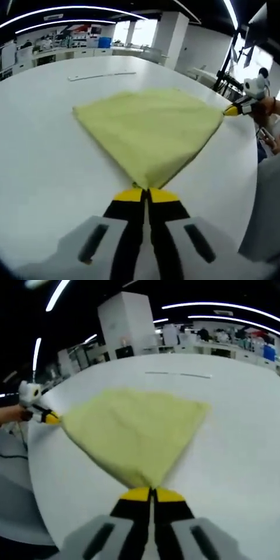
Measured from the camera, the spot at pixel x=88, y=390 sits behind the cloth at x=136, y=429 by 31.9cm.
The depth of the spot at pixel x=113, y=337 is 250.8cm.
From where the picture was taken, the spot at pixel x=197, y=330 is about 425.7cm away.
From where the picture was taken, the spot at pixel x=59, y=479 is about 16.2cm away.
